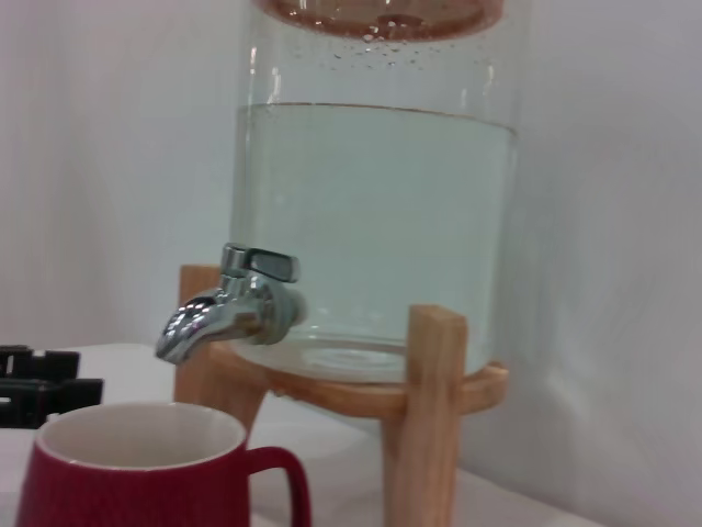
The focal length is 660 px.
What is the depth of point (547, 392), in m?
0.453
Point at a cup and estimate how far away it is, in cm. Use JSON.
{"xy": [144, 475], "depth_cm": 23.1}
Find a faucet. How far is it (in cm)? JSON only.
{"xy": [228, 304], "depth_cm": 29.6}
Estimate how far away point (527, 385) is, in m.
0.463
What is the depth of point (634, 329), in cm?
41.1
